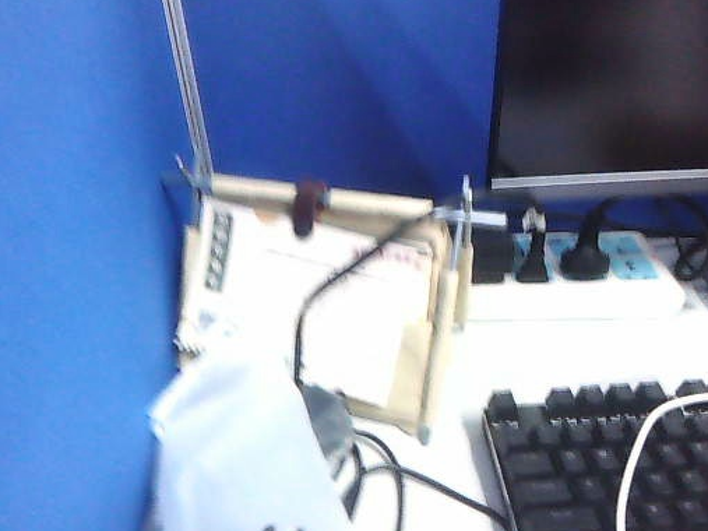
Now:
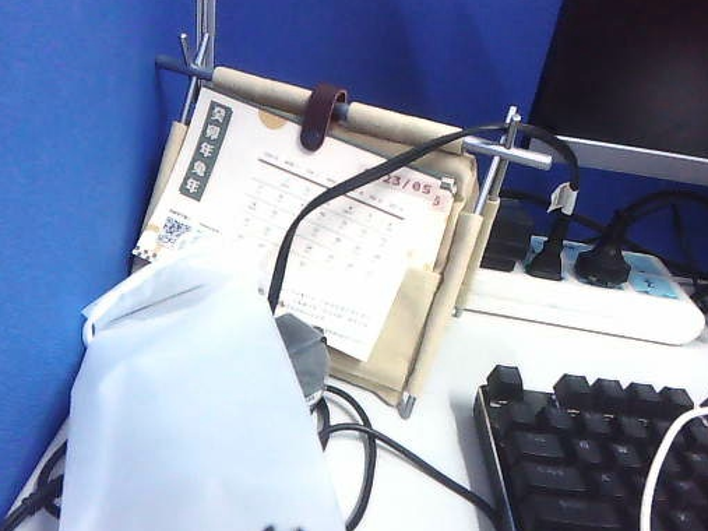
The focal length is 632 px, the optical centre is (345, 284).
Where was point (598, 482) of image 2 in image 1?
[582, 489]
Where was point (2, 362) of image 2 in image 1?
[103, 491]
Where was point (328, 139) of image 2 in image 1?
[317, 224]
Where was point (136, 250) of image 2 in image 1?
[177, 341]
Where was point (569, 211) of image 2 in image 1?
[541, 229]
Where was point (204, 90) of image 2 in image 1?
[206, 197]
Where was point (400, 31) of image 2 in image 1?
[365, 82]
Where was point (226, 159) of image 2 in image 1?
[237, 255]
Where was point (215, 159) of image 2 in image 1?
[228, 257]
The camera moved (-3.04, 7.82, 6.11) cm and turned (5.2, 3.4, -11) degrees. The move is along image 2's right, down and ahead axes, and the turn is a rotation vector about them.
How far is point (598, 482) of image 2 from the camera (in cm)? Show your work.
In image 1: (582, 489)
Lens distortion: small
With the camera's turn undone = (582, 489) rotated by (-5.2, -3.4, 11) degrees = (499, 589)
Disparity in y = 589 - 482 = 107 px
Pixels from centre = 589 - 284 = 305 px
Depth = (focal length * move down - pixels from centre * move ahead) / disparity = (632 * 7.82 - 305 * 6.11) / 107 = (4942.24 - 1863.55) / 107 = 3078.69 / 107 = 28.8 cm
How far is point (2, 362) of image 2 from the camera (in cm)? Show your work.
In image 1: (103, 491)
Lens distortion: small
With the camera's turn undone = (103, 491) rotated by (-5.2, -3.4, 11) degrees = (7, 505)
Disparity in y = 505 - 362 = 143 px
Pixels from centre = 505 - 284 = 221 px
Depth = (focal length * move down - pixels from centre * move ahead) / disparity = (632 * 7.82 - 221 * 6.11) / 143 = (4942.24 - 1350.31) / 143 = 3591.93 / 143 = 25.1 cm
